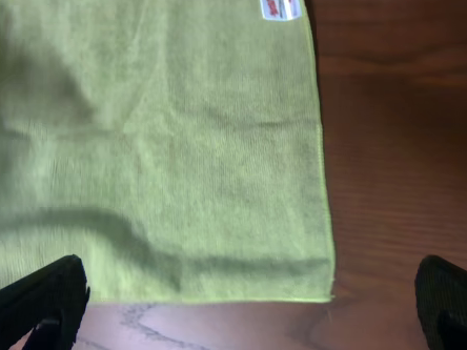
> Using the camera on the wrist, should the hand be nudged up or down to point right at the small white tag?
That's a move up.
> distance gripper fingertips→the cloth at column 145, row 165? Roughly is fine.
23cm, roughly.
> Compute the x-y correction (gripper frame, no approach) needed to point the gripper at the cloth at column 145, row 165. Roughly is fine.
You'd move 9cm left and 6cm down.
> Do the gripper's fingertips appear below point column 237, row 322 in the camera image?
No.
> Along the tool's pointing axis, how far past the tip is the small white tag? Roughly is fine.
26cm forward.
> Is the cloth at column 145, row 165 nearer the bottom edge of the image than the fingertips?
No.
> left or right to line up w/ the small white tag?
right
